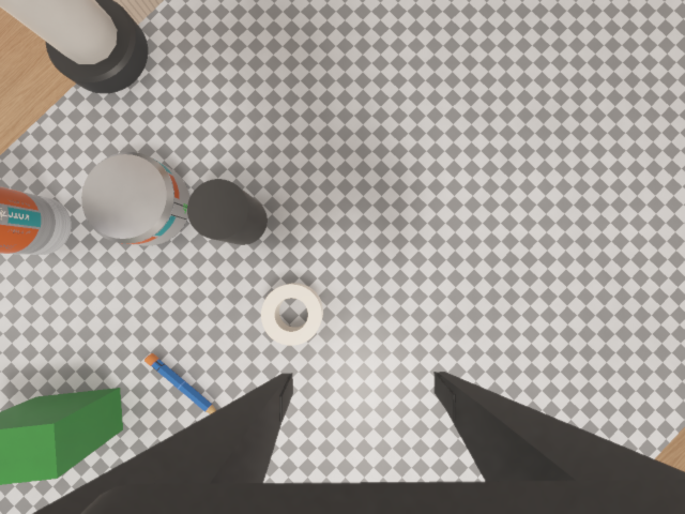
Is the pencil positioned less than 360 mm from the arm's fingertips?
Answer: Yes.
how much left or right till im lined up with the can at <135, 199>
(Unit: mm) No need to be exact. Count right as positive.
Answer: -199
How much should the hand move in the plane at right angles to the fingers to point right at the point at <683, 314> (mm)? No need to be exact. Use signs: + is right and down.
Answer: +335, -12
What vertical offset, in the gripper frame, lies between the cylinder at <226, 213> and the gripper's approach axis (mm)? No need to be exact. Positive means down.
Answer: -105
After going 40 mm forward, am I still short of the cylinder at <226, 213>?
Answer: Yes.
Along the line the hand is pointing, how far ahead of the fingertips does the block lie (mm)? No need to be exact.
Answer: 65
